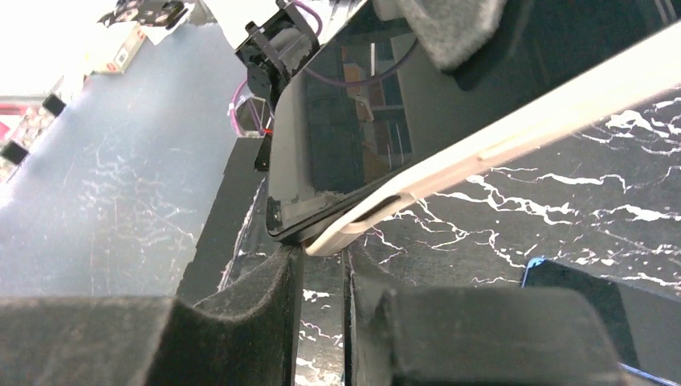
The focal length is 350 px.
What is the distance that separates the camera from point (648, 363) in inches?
10.82

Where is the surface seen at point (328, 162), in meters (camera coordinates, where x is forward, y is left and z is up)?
(0.100, 0.004, 0.010)

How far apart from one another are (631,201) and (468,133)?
39.4cm

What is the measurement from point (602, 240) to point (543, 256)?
59mm

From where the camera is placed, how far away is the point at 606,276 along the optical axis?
317mm

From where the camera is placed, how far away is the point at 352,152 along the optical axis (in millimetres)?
92

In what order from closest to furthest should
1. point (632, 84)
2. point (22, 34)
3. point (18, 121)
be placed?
point (632, 84) → point (18, 121) → point (22, 34)

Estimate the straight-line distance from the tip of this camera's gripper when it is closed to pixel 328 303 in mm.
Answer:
220

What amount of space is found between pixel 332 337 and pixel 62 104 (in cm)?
64.7

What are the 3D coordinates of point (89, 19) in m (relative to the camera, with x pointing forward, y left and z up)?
(0.760, 0.556, 0.390)

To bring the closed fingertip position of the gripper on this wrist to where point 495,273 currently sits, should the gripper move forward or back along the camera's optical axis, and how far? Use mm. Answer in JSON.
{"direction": "forward", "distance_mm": 186}

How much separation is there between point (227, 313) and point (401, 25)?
81 millimetres

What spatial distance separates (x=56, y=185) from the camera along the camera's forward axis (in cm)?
51.9

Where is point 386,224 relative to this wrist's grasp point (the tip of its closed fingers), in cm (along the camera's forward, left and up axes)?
(23.6, -5.8, -1.3)

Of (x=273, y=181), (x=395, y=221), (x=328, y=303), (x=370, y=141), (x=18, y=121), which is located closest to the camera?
(x=370, y=141)

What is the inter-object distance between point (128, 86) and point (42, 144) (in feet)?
0.550

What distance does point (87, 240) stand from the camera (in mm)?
451

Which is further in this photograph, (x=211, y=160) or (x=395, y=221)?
(x=211, y=160)

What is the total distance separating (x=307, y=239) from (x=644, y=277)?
35.5cm

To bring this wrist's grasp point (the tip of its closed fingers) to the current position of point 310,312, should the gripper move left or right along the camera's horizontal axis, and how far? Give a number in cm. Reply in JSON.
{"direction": "left", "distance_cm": 2.3}

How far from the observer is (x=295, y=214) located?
4.21 inches

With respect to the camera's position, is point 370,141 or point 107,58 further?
point 107,58

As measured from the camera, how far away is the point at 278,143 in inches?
5.18

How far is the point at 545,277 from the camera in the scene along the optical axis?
32.1 centimetres

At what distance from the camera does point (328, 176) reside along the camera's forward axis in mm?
98

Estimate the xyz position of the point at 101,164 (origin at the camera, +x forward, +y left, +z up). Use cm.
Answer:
(52.3, 36.3, 4.9)
